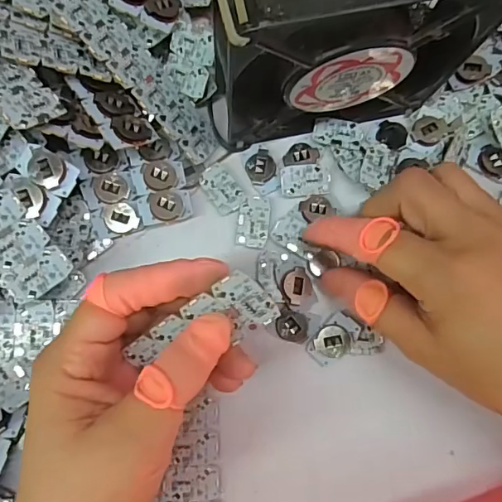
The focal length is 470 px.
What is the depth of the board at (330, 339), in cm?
26.3
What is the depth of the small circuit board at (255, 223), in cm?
27.2
